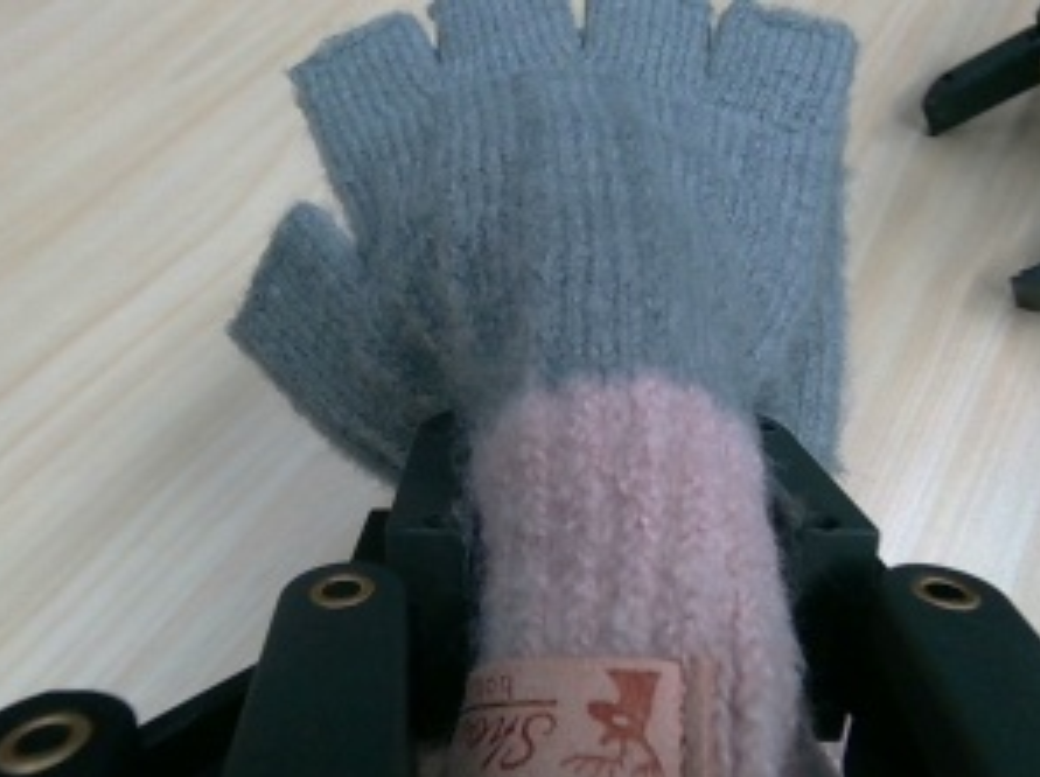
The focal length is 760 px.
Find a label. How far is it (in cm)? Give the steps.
Pixel: (569, 726)
Endpoints: (456, 733), (684, 733)
Span in the image = 684 - 456 = 228 px
Real span ≈ 2.1 cm
Distance = focal length * real span / span in the image = 760 * 2.1 / 228 = 7.0 cm
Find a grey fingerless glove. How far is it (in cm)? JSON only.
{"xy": [576, 225], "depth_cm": 9.2}
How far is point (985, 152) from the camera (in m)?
0.296
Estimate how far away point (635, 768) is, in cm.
6.3
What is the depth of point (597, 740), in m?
0.065
